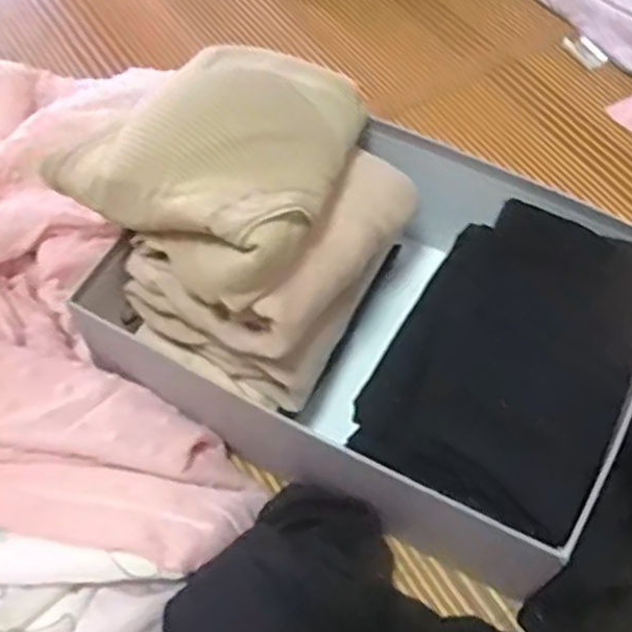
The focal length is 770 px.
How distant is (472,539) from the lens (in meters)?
0.502

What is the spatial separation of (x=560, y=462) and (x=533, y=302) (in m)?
0.097

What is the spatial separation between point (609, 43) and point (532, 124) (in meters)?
0.126

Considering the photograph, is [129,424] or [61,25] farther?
[61,25]

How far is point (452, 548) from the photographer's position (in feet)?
1.654

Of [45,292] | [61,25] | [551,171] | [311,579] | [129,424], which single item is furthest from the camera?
[61,25]

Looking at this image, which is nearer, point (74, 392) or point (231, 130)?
point (231, 130)

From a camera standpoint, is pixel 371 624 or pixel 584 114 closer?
pixel 371 624

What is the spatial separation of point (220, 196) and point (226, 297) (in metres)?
0.057

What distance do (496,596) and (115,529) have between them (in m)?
0.237

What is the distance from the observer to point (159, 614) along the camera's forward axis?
436 millimetres

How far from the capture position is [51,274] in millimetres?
559

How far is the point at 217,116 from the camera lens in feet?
1.480

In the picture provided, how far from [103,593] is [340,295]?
218 millimetres

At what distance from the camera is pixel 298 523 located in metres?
0.457

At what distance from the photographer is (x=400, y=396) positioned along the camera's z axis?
454mm

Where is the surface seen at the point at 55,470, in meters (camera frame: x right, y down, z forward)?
(-0.148, 0.089, 0.474)

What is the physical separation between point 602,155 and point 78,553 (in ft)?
1.773

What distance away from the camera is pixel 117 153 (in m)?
0.460

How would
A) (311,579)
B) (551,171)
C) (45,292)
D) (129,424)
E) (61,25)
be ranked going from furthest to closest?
(61,25) > (551,171) > (45,292) > (129,424) > (311,579)

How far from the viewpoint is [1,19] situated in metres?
0.833

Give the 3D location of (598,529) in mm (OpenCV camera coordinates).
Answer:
(170, 128, 449)

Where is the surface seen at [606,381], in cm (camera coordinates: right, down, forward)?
(17.0, 3.8, 43.5)
